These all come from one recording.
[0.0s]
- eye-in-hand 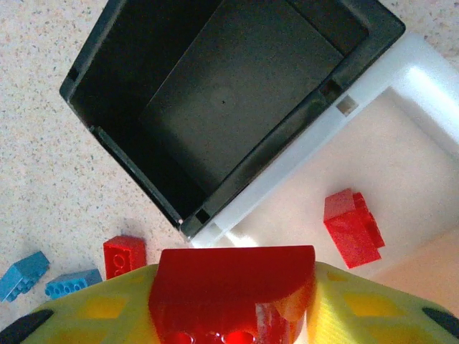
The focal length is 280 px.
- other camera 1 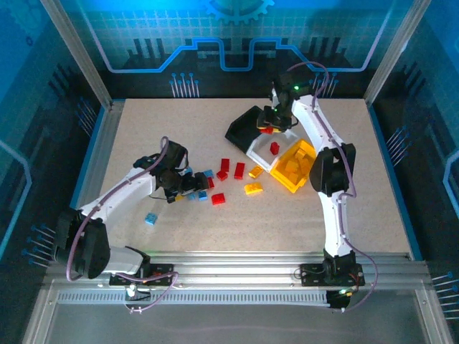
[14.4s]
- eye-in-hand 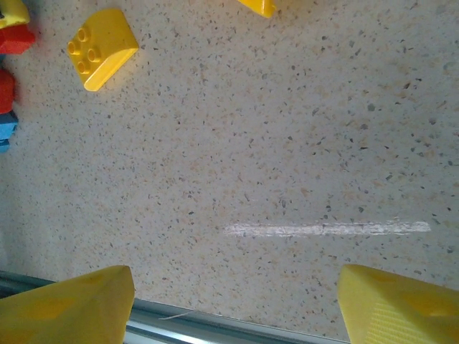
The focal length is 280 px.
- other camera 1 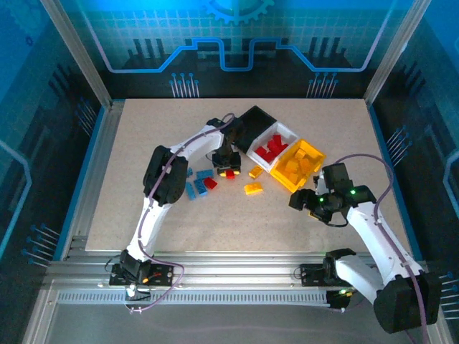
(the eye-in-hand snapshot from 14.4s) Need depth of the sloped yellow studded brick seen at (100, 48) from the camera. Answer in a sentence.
The depth is 19.9 cm.
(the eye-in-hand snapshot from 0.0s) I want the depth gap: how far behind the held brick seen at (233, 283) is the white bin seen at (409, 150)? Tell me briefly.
10.2 cm.
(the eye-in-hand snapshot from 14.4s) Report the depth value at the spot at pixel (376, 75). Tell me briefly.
Looks like 14.0 cm.
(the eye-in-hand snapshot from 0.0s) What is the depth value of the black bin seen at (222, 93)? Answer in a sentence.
It's roughly 21.4 cm from the lens.
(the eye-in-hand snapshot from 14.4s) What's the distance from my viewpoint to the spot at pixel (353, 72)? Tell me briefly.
Somewhere near 14.4 cm.
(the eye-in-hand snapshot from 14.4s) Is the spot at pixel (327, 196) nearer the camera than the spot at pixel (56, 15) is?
yep
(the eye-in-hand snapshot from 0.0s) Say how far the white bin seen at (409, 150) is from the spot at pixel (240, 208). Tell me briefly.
roughly 12.0 cm
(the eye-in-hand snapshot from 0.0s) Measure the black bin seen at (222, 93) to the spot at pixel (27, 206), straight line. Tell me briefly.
Close to 27.2 cm.
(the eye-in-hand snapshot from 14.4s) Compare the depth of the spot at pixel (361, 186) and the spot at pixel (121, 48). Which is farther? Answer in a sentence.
The spot at pixel (121, 48) is further.
